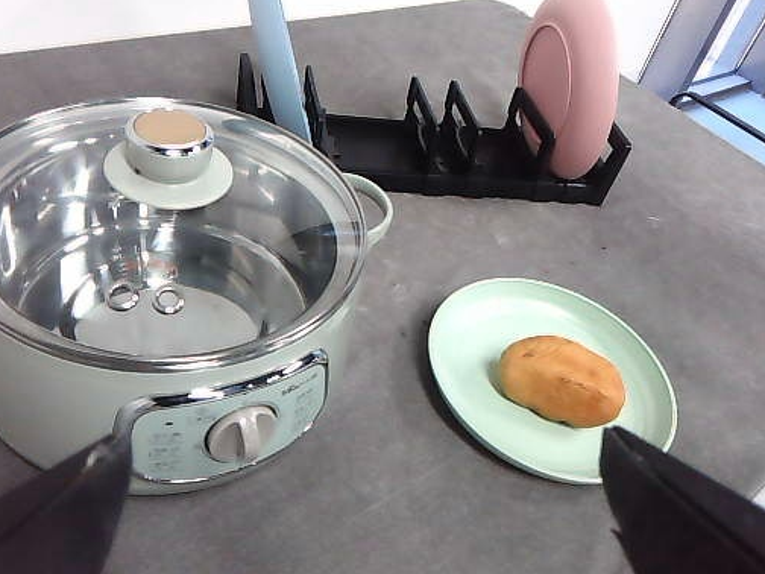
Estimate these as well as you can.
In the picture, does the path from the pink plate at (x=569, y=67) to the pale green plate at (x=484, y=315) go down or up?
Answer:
down
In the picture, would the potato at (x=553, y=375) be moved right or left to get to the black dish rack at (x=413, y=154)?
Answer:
left
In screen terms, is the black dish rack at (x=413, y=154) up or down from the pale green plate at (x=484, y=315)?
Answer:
up
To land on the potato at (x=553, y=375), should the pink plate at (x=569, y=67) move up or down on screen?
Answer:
down
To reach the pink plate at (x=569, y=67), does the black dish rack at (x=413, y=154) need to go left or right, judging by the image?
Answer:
right
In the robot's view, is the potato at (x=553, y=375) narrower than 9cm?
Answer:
Yes.
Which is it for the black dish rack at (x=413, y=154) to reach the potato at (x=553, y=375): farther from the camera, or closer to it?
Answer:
closer
